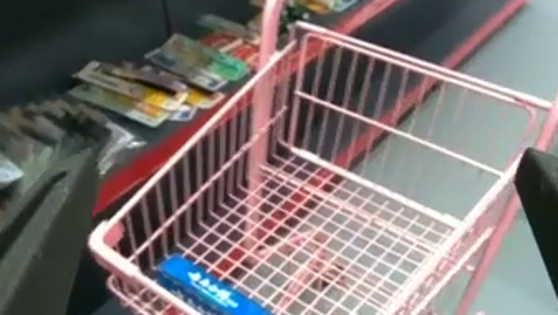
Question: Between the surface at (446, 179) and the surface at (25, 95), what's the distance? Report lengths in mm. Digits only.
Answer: 1199

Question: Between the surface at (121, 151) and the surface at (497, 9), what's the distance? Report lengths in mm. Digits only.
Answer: 1640

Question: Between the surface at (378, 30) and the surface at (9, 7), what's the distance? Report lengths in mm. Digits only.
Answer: 1184

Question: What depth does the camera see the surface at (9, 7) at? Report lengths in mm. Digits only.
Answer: 1031

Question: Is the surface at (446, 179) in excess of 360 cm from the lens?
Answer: nope

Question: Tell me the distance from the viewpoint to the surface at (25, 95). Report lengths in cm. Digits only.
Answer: 111.5

